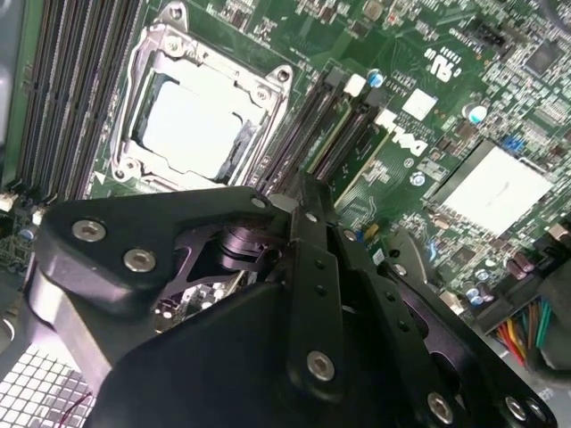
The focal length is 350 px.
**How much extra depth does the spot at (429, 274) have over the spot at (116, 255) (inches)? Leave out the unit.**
3.4

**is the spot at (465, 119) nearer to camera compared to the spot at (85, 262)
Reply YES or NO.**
NO

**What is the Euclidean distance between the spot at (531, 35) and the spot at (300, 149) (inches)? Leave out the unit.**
4.7

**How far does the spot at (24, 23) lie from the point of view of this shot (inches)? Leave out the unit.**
6.4

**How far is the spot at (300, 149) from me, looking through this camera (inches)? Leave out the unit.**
7.5

